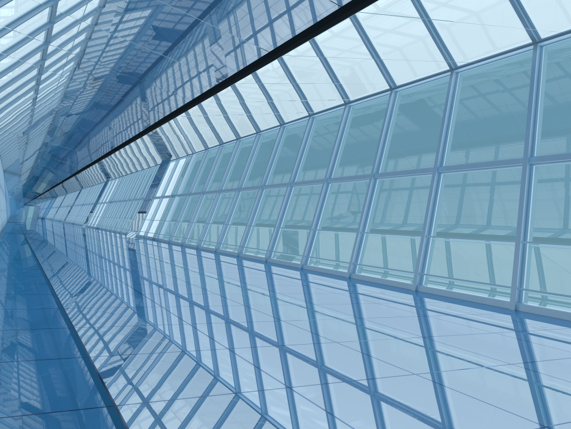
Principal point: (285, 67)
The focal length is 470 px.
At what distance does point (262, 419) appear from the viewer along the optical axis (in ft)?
7.68

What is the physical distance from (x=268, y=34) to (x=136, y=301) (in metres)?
3.84

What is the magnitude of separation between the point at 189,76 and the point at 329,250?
34514mm

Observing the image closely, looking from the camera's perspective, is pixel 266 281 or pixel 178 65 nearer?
pixel 266 281

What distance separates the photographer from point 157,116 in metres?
12.9

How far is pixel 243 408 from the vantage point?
2.46m

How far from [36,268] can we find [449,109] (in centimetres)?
846

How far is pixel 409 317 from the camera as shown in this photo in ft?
18.5

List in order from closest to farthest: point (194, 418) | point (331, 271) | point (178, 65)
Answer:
point (194, 418), point (178, 65), point (331, 271)

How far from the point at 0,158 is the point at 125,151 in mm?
6430

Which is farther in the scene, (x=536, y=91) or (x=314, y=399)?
(x=536, y=91)

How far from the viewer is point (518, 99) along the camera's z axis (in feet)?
189

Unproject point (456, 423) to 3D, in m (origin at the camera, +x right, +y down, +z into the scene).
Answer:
(0.88, 1.84, 2.44)

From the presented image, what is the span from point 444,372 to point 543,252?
2341 inches

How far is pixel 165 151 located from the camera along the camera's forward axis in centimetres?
2249

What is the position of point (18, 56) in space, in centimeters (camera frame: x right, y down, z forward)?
(-615, -25, 1088)

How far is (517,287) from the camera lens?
6.91 metres

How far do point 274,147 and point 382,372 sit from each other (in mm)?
13616

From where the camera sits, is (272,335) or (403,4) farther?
(403,4)

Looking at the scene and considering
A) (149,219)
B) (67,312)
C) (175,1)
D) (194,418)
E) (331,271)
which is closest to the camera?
(194,418)

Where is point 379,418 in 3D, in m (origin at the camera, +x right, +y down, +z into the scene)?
(0.49, 1.82, 2.45)

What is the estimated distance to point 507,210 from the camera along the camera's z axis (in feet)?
175

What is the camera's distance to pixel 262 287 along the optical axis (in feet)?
24.5
